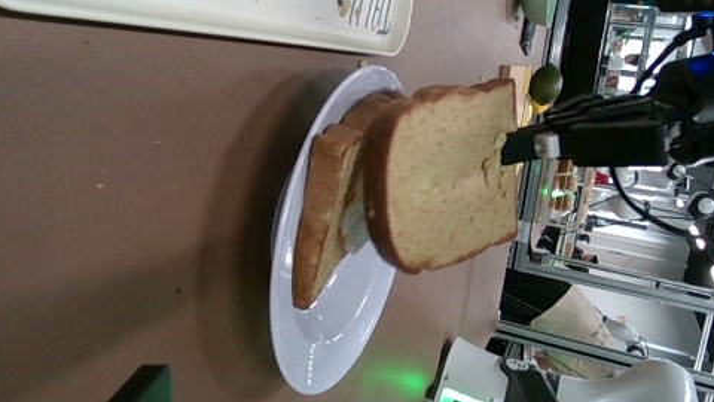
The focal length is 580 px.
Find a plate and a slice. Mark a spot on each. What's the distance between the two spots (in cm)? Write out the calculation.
Plate: pixel (320, 340), depth ≈ 38.5 cm
Slice: pixel (439, 188), depth ≈ 35.4 cm
Gap across the image ≈ 12.7 cm
Depth gap = 38.5 - 35.4 = 3.1 cm
Distance = √(gap across the image² + depth gap²) = √(12.7² + 3.1²) = 13.1 cm
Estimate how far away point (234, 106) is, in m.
0.291
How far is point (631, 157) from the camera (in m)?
0.392
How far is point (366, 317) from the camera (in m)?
0.448
